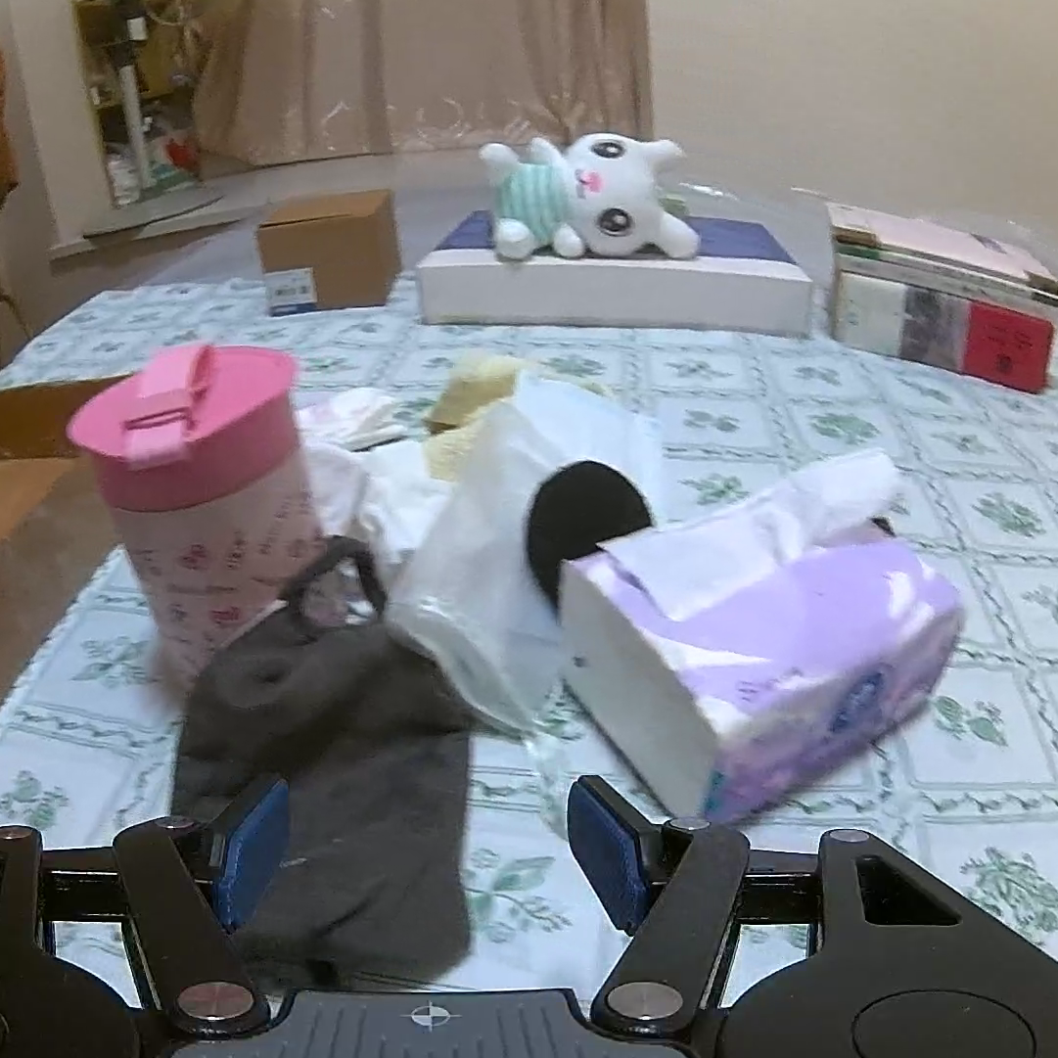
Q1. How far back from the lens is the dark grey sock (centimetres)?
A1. 27.6 centimeters.

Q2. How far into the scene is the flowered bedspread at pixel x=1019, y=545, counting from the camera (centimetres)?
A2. 33.1 centimeters.

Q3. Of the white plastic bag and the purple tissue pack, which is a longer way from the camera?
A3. The white plastic bag.

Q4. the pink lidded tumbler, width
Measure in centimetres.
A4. 7.9 centimeters.

